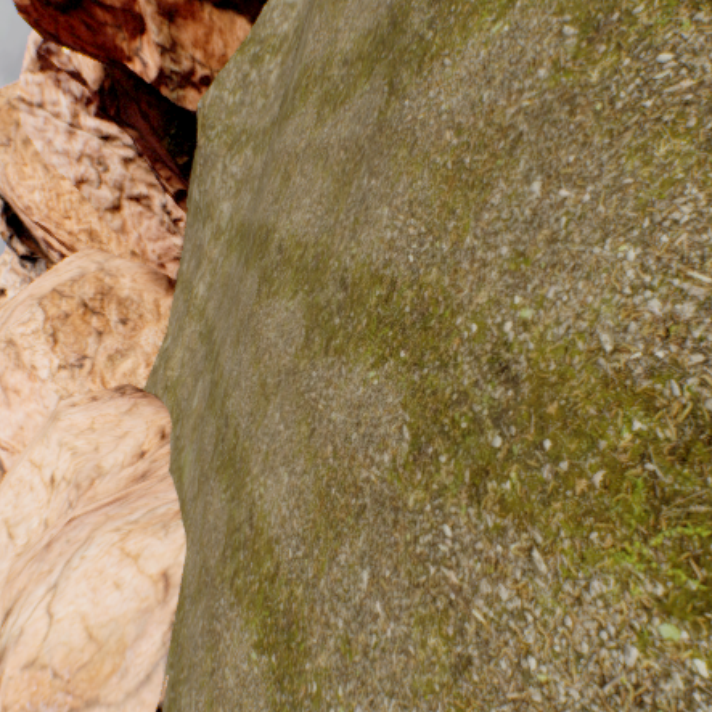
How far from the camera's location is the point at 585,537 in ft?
8.35

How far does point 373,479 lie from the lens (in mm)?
4222

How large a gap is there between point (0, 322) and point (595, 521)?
35410mm

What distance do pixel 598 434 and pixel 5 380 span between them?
101 feet

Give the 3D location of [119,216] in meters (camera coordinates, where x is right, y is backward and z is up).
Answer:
(-26.57, -57.96, 15.73)

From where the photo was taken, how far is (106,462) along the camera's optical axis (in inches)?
646

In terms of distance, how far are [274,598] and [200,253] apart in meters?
18.6

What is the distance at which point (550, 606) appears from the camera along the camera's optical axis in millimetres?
2608

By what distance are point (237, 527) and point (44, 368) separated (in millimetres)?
23299

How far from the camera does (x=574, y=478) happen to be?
8.75 feet

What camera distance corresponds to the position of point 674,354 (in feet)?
7.96

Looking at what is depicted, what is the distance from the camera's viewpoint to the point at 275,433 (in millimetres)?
6497

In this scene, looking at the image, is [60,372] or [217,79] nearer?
[217,79]

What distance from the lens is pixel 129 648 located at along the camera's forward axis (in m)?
9.24

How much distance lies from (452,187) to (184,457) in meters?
11.6

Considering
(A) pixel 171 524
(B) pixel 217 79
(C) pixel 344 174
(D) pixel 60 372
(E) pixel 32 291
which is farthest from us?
(E) pixel 32 291

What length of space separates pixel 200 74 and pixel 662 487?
24.1m

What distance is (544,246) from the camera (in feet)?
10.9

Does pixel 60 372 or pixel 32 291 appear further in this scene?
pixel 32 291

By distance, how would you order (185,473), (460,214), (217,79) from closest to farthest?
(460,214) → (185,473) → (217,79)

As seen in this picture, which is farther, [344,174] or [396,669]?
[344,174]

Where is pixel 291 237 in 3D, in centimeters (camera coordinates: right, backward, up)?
(-104, -831, 192)

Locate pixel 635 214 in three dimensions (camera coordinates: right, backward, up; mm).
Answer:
(1510, -2779, 764)
